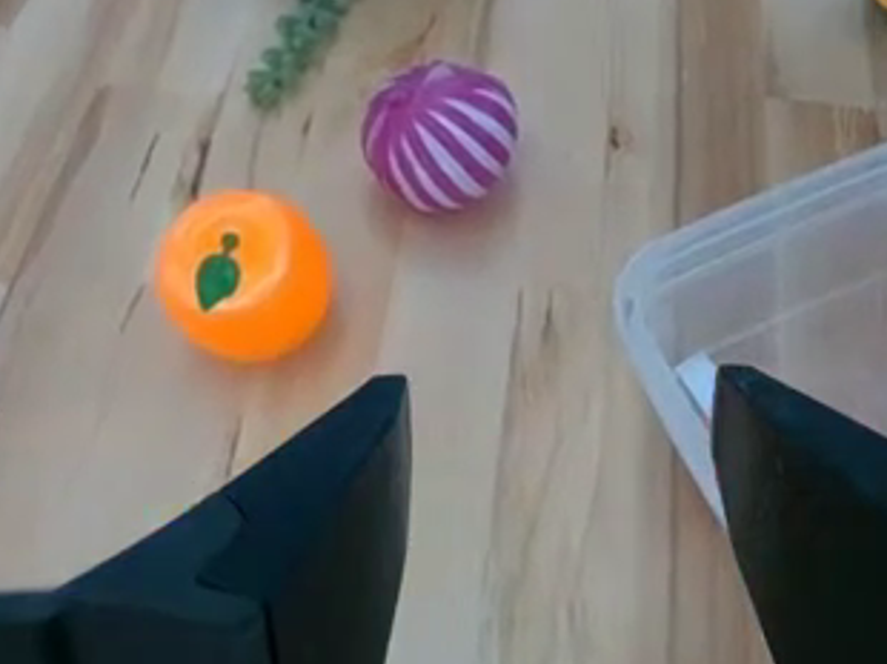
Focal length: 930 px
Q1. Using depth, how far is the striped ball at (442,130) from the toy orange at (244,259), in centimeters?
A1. 7.7cm

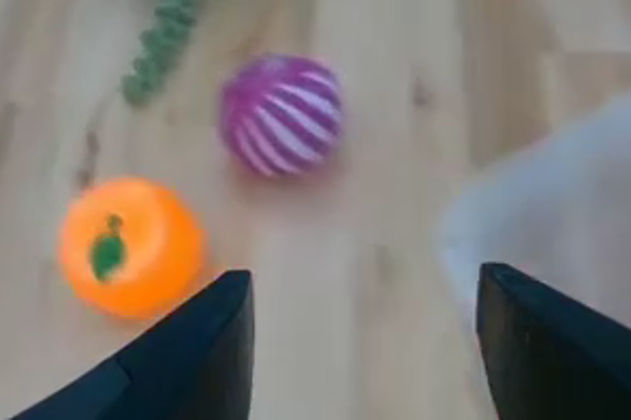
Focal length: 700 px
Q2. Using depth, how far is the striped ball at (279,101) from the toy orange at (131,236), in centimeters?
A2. 7.9cm

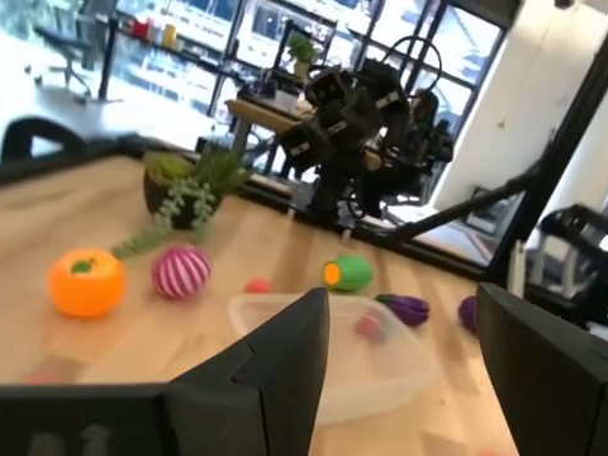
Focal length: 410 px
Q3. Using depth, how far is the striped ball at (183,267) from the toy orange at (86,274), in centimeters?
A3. 8.3cm

